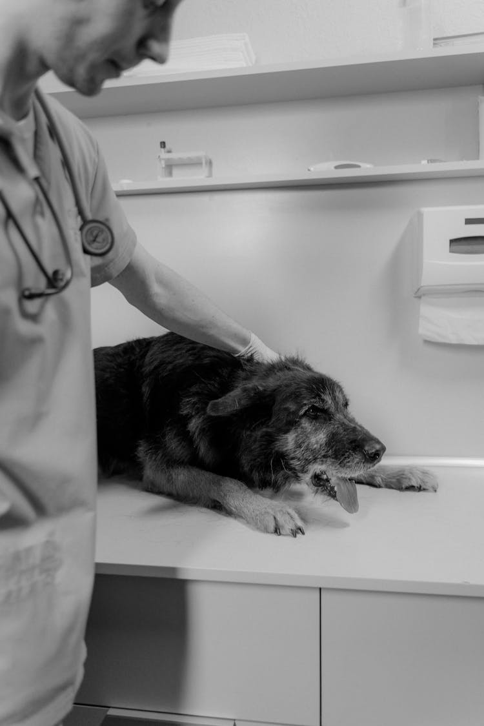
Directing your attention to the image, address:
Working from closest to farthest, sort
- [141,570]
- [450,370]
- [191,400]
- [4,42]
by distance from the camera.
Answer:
[4,42] → [141,570] → [191,400] → [450,370]

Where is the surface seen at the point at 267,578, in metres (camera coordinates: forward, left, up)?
(0.78, -0.04, -0.32)

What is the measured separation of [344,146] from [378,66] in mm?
241

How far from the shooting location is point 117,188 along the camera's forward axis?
153 cm

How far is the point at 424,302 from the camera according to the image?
1.44m

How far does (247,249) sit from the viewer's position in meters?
1.56

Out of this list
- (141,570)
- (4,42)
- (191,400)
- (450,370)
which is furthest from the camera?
(450,370)

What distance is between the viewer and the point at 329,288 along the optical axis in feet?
5.03

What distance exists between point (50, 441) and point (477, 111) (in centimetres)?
144

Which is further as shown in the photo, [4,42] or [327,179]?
[327,179]

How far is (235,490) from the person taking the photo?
111 centimetres

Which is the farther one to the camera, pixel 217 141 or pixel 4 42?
pixel 217 141

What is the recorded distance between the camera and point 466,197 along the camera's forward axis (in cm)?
144

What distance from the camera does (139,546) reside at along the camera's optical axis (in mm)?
893

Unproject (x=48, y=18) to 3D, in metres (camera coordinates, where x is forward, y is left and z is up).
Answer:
(0.49, 0.18, 0.32)

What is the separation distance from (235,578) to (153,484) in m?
0.50

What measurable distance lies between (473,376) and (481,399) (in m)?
0.07

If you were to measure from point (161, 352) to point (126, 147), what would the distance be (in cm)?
73

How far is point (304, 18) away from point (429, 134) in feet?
1.65

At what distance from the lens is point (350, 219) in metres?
1.50

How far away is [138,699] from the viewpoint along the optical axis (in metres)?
0.85

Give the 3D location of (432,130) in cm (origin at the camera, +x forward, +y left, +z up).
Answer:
(149, -53, 65)

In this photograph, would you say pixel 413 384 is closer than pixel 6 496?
No
